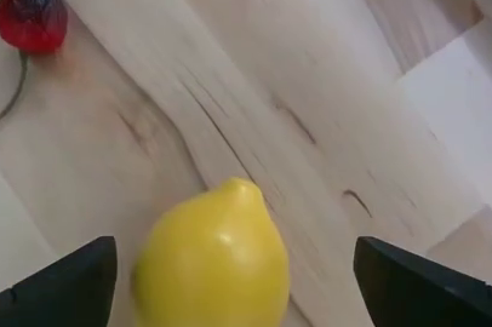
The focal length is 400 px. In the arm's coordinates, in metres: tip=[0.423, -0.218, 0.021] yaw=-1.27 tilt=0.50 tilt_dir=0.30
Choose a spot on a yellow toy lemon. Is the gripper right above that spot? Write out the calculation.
Yellow toy lemon: at (212, 287)
Going straight down, the gripper lands at: (248, 252)
Offset right in the picture ≈ -0.009 m
Offset up in the picture ≈ -0.009 m
Picture right, in the arm's axes = (cos(yaw), sin(yaw)) = (cos(-1.27), sin(-1.27)) = (0.296, -0.955)
Picture up, in the arm's axes = (-sin(yaw), cos(yaw)) = (0.955, 0.296)
Move = offset right × picture right + offset up × picture up = -0.009 × (0.296, -0.955) + (-0.009) × (0.955, 0.296) = (-0.011, 0.006) m
New position = tip + move = (0.423, -0.218) + (-0.011, 0.006) = (0.412, -0.212) m
Length of the move = √((-0.011)² + 0.006²) = 0.013 m
Lined up (within 0.02 m)? 0.013 < 0.02, so yes
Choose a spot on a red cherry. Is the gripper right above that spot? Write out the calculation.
Red cherry: at (32, 15)
Going straight down, the gripper lands at: (248, 252)
Offset right in the picture ≈ -0.066 m
Offset up in the picture ≈ 0.074 m
Picture right, in the arm's axes = (cos(yaw), sin(yaw)) = (cos(-1.27), sin(-1.27)) = (0.296, -0.955)
Picture up, in the arm's axes = (-sin(yaw), cos(yaw)) = (0.955, 0.296)
Move = offset right × picture right + offset up × picture up = -0.066 × (0.296, -0.955) + 0.074 × (0.955, 0.296) = (0.051, 0.085) m
New position = tip + move = (0.423, -0.218) + (0.051, 0.085) = (0.474, -0.133) m
Length of the move = √(0.051² + 0.085²) = 0.099 m
Lined up (within 0.02 m)? 0.099 ≥ 0.02, so no
